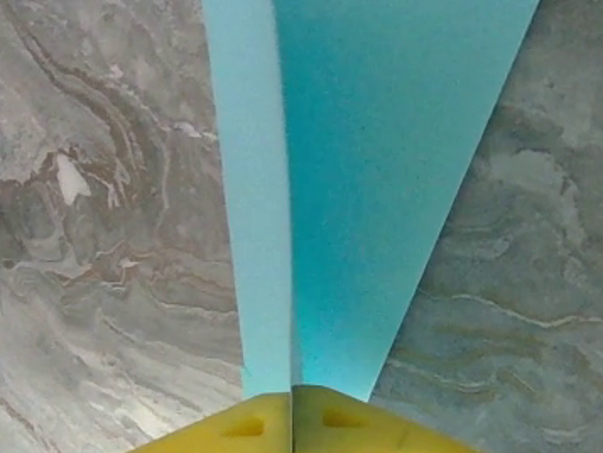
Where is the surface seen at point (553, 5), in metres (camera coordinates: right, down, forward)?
(0.037, -0.033, 0.096)

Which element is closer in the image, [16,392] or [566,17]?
[566,17]

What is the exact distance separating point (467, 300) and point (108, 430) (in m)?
0.198

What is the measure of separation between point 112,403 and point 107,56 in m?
0.144

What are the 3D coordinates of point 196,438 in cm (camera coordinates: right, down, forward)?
(-1.2, 2.4, 7.7)

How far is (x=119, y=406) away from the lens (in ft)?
0.854

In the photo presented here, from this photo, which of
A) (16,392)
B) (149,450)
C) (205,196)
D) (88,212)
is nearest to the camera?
(149,450)

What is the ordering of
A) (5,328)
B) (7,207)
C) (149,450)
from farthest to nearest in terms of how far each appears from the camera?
(5,328)
(7,207)
(149,450)

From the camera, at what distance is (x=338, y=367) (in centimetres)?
14.8

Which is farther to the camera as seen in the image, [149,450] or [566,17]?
[566,17]

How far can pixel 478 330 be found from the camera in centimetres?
12.7

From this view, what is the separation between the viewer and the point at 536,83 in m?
0.102

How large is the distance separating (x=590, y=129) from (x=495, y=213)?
2.3 centimetres

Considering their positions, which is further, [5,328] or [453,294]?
[5,328]

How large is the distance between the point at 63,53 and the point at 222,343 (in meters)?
0.102

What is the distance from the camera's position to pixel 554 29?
97 mm

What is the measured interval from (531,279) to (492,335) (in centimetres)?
1.5

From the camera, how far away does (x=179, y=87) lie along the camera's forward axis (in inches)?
6.50

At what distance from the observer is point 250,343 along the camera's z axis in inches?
7.16

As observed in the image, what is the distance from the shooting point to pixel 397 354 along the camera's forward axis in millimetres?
144

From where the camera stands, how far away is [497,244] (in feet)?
0.384

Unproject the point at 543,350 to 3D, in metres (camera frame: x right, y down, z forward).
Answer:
(0.042, 0.022, 0.119)

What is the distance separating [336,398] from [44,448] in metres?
0.311
